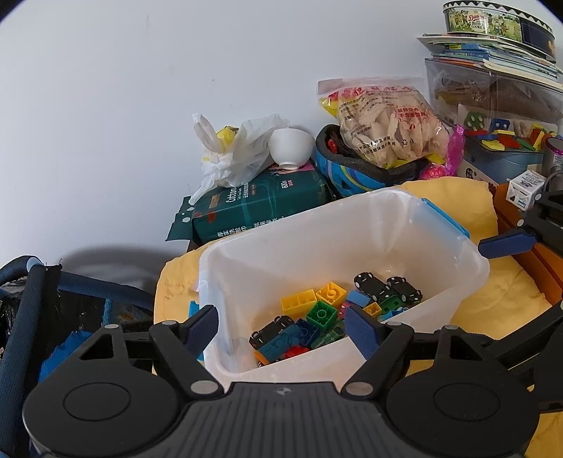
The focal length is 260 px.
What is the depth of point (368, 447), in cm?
4.0
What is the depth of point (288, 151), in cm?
49.2
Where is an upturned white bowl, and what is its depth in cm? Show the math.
Pixel: (291, 146)
Endpoints: (269, 140), (310, 157)
Span in pixels = sqrt((310 - 269)**2 + (157 - 140)**2) = 44 px
Physical span ~ 8.9 cm
Depth = focal length * physical span / span in pixels = 260 * 8.9 / 44 = 52.6 cm
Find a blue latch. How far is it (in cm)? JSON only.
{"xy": [448, 218], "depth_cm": 24.5}
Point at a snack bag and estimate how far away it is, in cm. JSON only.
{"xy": [383, 123], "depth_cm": 42.4}
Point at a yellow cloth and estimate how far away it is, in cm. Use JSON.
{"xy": [500, 299], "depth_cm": 28.2}
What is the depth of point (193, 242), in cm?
50.7
